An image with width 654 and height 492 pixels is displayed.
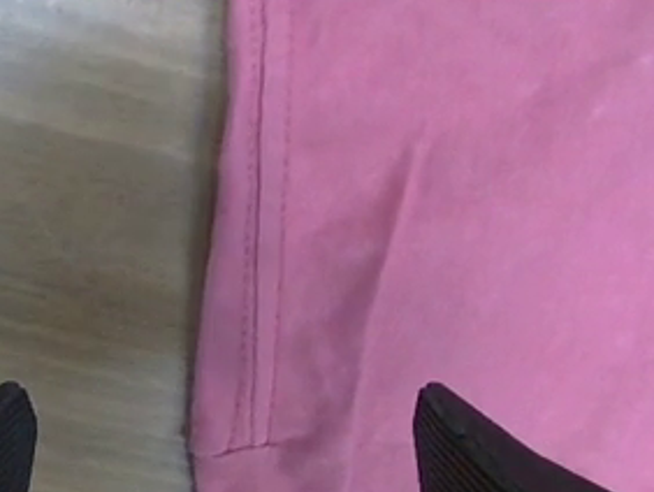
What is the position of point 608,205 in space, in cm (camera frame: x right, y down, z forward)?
(6.4, -0.9, 21.4)

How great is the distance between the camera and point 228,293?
0.19m

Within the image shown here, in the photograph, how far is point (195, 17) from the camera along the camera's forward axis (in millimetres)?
182

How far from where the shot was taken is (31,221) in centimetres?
17.9

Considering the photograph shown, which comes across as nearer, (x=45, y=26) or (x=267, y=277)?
(x=45, y=26)

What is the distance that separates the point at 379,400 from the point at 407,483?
0.02 m

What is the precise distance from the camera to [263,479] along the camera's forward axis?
20.2 cm

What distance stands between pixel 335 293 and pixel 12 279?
0.07 m

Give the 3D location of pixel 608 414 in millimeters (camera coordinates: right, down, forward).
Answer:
(69, 41, 226)

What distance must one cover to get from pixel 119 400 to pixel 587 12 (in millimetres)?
130

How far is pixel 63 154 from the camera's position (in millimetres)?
178

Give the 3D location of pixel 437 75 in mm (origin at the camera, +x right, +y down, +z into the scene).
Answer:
(23, -36, 196)

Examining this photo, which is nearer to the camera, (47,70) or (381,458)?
(47,70)

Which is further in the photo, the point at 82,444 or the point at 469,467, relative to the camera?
the point at 82,444

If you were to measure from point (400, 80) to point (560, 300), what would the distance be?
2.57 inches

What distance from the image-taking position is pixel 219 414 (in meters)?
0.20

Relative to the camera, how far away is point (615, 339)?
222 mm

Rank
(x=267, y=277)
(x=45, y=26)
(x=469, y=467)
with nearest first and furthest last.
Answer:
1. (x=469, y=467)
2. (x=45, y=26)
3. (x=267, y=277)

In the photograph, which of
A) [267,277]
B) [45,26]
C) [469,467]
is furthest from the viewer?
[267,277]

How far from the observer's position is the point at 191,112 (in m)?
0.18

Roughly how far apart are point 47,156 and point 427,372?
0.10 metres

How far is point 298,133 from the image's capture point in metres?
0.19

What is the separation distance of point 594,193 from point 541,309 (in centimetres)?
2.9
